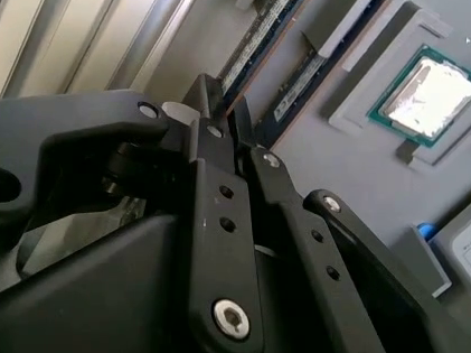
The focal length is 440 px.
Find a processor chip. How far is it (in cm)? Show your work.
Pixel: (433, 89)
Opposite edges: (401, 133), (455, 64)
Size in pixels = sqrt((455 - 401)^2 + (133 - 64)^2) = 88 px
Physical size ≈ 3.5 cm
Distance = focal length * physical size / size in pixels = 440 * 3.5 / 88 = 17.5 cm
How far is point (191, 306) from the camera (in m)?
0.062
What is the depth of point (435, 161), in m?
0.204
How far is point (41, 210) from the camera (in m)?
0.094
